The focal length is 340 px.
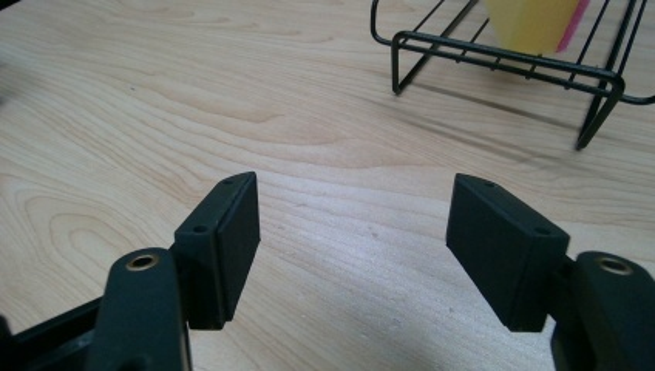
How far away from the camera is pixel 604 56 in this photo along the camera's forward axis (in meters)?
0.218

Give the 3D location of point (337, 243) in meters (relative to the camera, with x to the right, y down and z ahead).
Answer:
(0.005, 0.028, 0.162)

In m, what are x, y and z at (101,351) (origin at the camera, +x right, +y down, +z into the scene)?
(-0.032, 0.024, 0.048)

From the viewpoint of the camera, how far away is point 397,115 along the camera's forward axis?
21.0 centimetres

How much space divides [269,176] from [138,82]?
170mm

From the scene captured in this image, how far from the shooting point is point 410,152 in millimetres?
190

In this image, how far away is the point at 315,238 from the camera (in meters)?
0.165

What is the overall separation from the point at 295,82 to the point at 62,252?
0.177 meters

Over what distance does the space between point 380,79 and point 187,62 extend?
168 mm

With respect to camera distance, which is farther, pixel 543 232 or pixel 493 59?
pixel 493 59

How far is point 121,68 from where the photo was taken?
0.973ft

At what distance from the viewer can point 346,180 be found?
0.185 m

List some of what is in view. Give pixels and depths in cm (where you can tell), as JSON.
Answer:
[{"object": "rack", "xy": [512, 65]}, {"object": "sponge", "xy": [532, 23], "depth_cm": 16.0}]

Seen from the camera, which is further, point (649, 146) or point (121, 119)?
point (121, 119)

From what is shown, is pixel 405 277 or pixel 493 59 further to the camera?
pixel 493 59

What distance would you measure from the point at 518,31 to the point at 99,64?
0.338 meters

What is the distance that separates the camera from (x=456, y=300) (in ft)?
0.454

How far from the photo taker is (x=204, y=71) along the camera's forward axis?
27.3cm
